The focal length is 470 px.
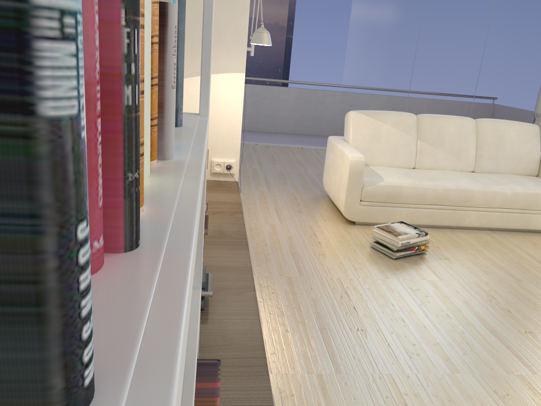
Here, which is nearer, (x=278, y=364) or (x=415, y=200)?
(x=278, y=364)

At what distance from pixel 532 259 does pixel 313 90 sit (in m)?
4.95

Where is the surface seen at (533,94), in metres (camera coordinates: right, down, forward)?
(3.89, -1.60, 6.92)

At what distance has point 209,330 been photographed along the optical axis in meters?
1.91

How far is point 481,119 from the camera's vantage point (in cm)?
437

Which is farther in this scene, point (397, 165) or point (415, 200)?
point (397, 165)

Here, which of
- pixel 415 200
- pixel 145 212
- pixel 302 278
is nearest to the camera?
pixel 145 212

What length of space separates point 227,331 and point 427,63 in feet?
19.1

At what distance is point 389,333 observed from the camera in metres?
2.30

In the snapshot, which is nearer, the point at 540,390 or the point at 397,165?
the point at 540,390

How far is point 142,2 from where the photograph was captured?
15.3 inches

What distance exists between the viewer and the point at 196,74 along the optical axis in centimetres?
383

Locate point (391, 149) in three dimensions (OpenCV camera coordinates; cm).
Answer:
(108, -48, 419)

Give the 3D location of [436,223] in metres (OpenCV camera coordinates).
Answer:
(1.36, 0.17, 3.84)

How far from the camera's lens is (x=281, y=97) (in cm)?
761

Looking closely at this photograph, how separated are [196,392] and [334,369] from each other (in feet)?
2.83

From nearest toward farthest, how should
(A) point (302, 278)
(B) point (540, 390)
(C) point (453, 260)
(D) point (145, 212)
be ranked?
(D) point (145, 212), (B) point (540, 390), (A) point (302, 278), (C) point (453, 260)

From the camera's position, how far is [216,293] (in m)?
2.20

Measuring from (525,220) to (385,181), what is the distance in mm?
1276

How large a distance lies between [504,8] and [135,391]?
7607mm

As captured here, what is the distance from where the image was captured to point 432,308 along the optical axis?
2570 mm

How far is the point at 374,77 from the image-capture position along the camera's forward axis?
6.58m

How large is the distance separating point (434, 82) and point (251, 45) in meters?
3.73
